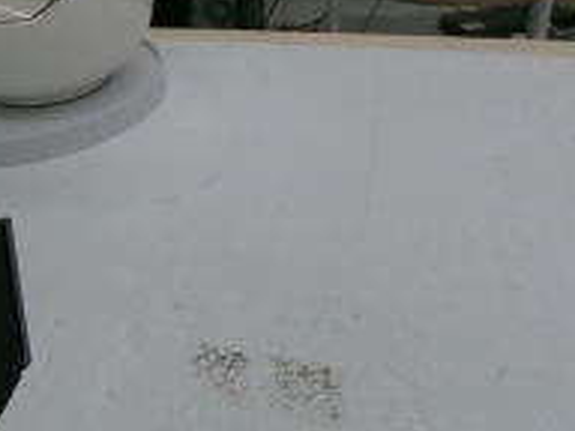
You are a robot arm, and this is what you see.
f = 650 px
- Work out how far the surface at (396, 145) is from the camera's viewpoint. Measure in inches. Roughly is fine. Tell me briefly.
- The camera is separated from the surface at (396, 145) by 13 in.
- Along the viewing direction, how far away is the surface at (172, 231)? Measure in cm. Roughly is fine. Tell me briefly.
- The z-distance from the camera to the surface at (172, 231) is 28 cm.
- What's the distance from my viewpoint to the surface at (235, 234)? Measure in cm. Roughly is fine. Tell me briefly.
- Along the camera's viewing axis, the surface at (235, 234) is 28 cm out.
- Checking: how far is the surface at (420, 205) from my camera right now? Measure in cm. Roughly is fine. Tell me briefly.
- The estimated depth of the surface at (420, 205) from the camera is 29 cm.
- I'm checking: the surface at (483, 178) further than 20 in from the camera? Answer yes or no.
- no
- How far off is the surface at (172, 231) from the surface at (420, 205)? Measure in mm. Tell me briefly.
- The estimated distance from the surface at (172, 231) to the surface at (420, 205) is 110 mm.
